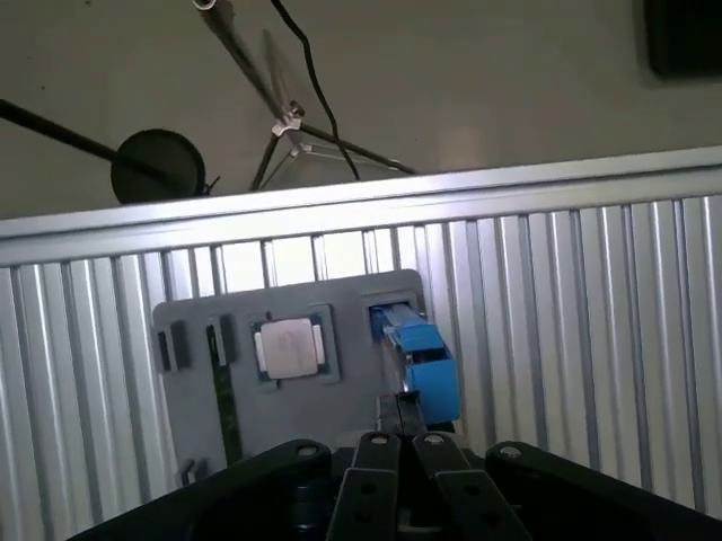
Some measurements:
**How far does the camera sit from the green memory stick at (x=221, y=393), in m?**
0.320

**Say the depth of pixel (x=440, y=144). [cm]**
115.7

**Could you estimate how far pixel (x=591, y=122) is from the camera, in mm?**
1152

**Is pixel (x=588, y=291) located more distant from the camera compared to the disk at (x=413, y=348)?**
yes

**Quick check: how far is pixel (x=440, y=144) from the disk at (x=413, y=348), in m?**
1.049

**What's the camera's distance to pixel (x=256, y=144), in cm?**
116.3

